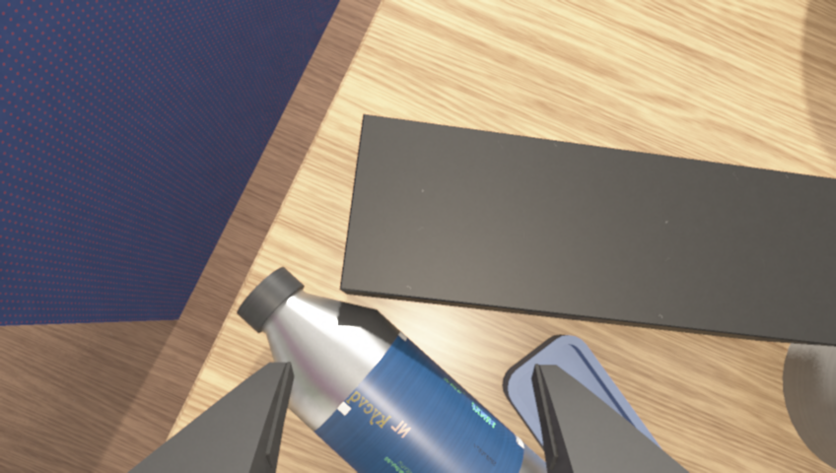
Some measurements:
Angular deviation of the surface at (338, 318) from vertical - 43 deg
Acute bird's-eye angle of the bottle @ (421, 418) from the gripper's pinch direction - 41 deg
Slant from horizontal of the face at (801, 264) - 0 deg
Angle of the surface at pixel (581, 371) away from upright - 90 deg
